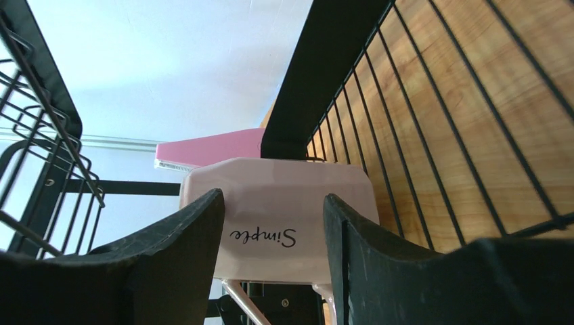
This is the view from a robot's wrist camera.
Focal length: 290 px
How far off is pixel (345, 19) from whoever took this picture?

approx. 18.8 centimetres

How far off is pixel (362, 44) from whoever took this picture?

approx. 20.7 centimetres

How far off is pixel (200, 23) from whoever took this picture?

approx. 38.3 centimetres

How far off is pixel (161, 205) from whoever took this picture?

approx. 87.5 centimetres

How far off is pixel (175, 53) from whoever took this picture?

approx. 45.1 centimetres

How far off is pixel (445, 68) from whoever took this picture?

approx. 16.5 centimetres

